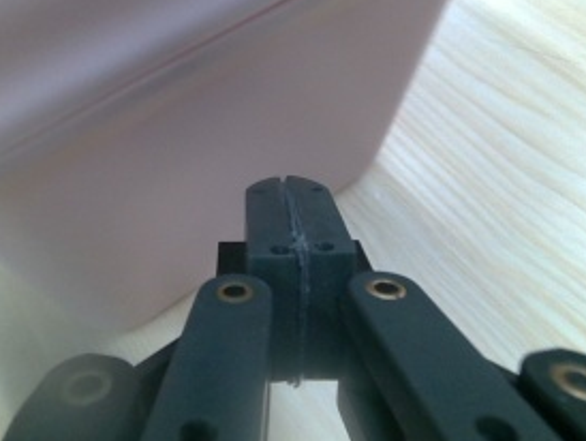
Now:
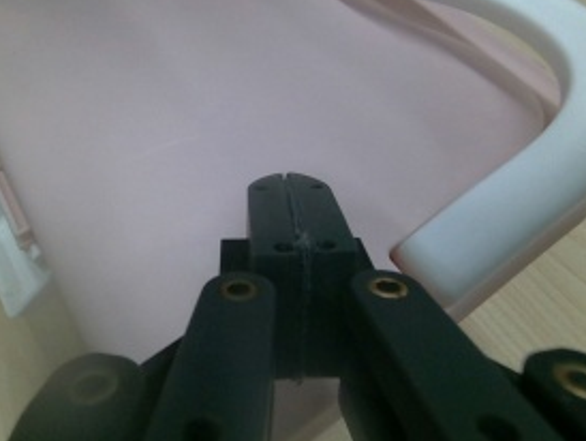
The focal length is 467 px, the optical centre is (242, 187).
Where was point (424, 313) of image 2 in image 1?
on the gripper
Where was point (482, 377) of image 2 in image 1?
on the gripper
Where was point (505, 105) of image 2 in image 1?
out of view
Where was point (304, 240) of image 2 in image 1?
on the gripper
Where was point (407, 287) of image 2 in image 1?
on the gripper
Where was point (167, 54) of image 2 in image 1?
out of view
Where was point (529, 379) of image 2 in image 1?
on the gripper
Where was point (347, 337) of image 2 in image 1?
on the gripper
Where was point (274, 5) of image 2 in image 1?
out of view
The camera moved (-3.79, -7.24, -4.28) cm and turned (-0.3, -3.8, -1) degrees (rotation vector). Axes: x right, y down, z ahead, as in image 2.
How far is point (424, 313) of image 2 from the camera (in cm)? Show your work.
In image 1: it moves with the camera, so can't triangulate
Depth by eye ≈ 6.5 cm
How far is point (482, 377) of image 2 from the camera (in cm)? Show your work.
In image 1: it moves with the camera, so can't triangulate
Depth by eye ≈ 5.2 cm
